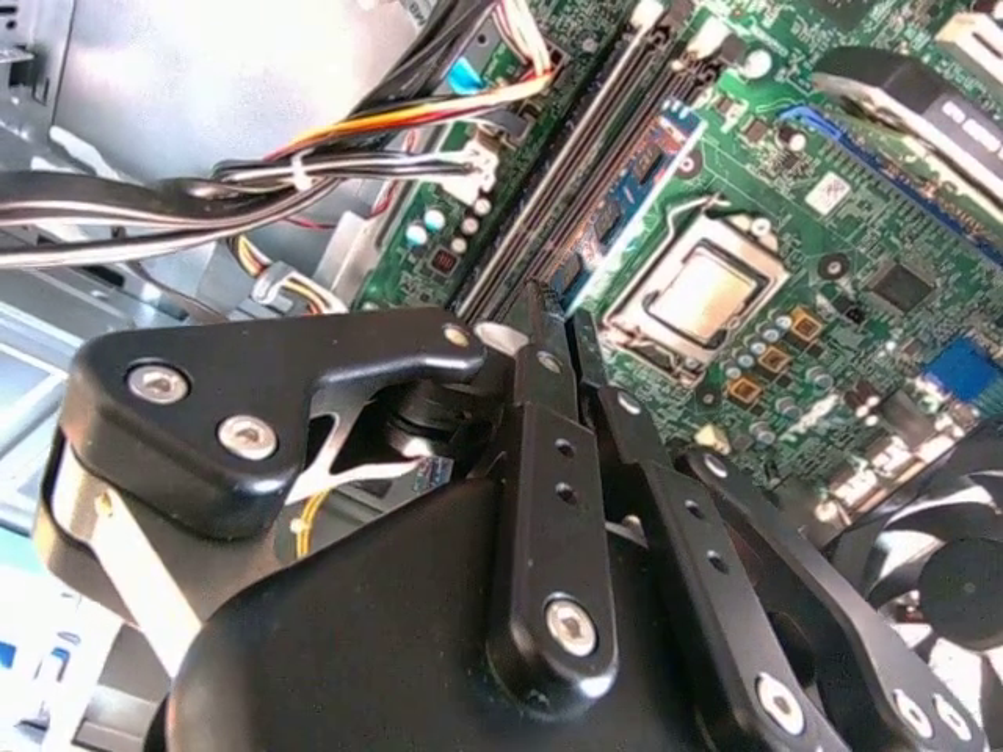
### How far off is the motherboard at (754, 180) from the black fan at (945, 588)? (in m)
0.156

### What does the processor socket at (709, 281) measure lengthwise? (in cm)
7.2

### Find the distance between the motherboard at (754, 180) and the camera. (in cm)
23.0

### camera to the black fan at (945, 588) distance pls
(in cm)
20.6

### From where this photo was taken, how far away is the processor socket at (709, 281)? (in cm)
24.5

